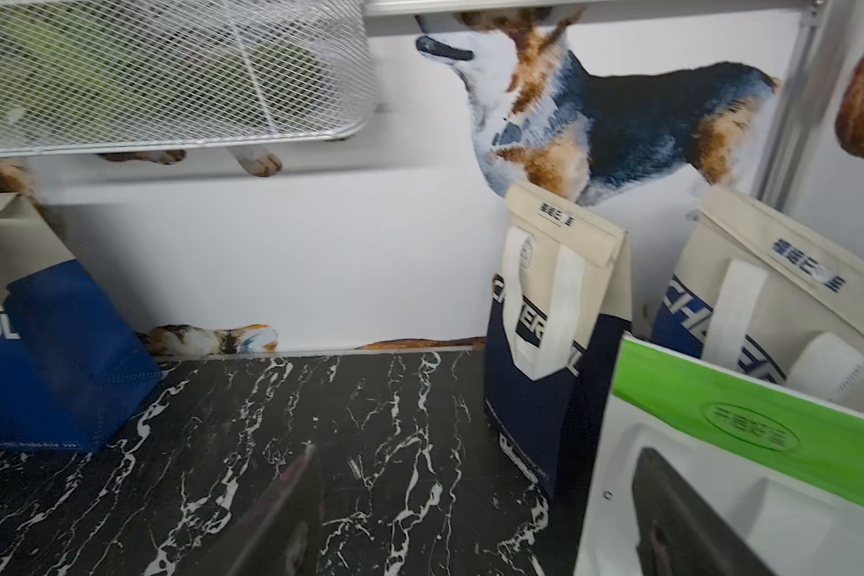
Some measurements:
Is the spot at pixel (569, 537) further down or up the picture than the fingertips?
Down

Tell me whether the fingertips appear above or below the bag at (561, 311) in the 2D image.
Below

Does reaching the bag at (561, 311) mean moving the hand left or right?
Right

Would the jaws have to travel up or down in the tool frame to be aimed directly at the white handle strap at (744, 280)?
Down

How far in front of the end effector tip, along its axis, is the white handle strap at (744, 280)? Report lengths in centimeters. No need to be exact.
21 centimeters

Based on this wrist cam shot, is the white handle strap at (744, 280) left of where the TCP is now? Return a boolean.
False

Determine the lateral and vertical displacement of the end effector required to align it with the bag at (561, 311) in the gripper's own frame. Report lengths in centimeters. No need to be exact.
Right 6 centimeters, then down 11 centimeters

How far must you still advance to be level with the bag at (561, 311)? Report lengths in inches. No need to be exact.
8 inches

